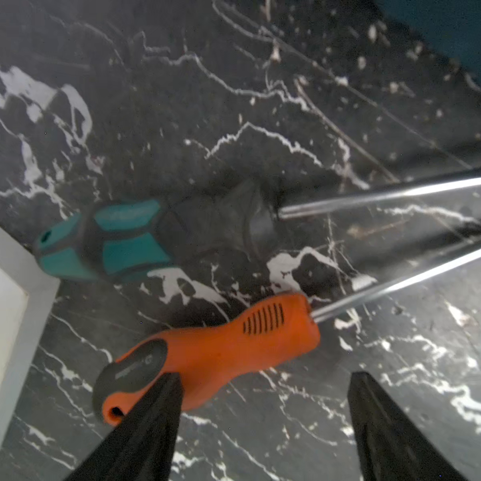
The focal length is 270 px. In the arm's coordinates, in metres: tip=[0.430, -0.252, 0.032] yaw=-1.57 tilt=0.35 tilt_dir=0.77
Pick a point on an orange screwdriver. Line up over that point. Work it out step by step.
Orange screwdriver: pixel (224, 354)
Spot straight below the gripper: (279, 351)
Error right in the image ≈ -0.016 m
Error up in the image ≈ 0.011 m
Image right, in the arm's axes = (cos(yaw), sin(yaw)) = (cos(-1.57), sin(-1.57)) = (0.001, -1.000)
Image up, in the arm's axes = (-sin(yaw), cos(yaw)) = (1.000, 0.001)
Move = error right × image right + error up × image up = -0.016 × (0.001, -1.000) + 0.011 × (1.000, 0.001) = (0.011, 0.016) m
Target = tip + move = (0.430, -0.252) + (0.011, 0.016) = (0.441, -0.236) m
Length of the move = √(0.011² + 0.016²) = 0.019 m
Lined up already (within 0.02 m)? 0.019 < 0.02, so yes
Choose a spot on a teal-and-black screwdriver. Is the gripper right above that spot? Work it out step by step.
Teal-and-black screwdriver: pixel (124, 241)
Spot straight below the gripper: (279, 351)
Error right in the image ≈ -0.046 m
Error up in the image ≈ 0.050 m
Image right, in the arm's axes = (cos(yaw), sin(yaw)) = (cos(-1.57), sin(-1.57)) = (0.001, -1.000)
Image up, in the arm's axes = (-sin(yaw), cos(yaw)) = (1.000, 0.001)
Move = error right × image right + error up × image up = -0.046 × (0.001, -1.000) + 0.050 × (1.000, 0.001) = (0.050, 0.046) m
Target = tip + move = (0.430, -0.252) + (0.050, 0.046) = (0.480, -0.206) m
Length of the move = √(0.050² + 0.046²) = 0.068 m
Lined up (within 0.02 m)? 0.068 ≥ 0.02, so no
